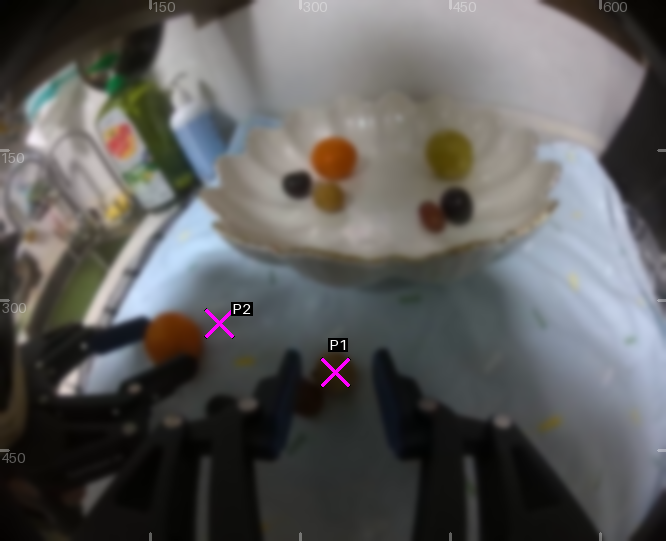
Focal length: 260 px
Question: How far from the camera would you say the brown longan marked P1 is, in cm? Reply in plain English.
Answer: The camera sees the brown longan marked P1 at a depth of 12.5 cm.

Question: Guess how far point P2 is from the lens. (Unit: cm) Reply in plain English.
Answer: The depth at point P2 is 17.5 cm.

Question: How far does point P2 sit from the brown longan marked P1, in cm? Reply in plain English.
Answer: Going straight from the brown longan marked P1 to point P2 covers 10.1 cm.

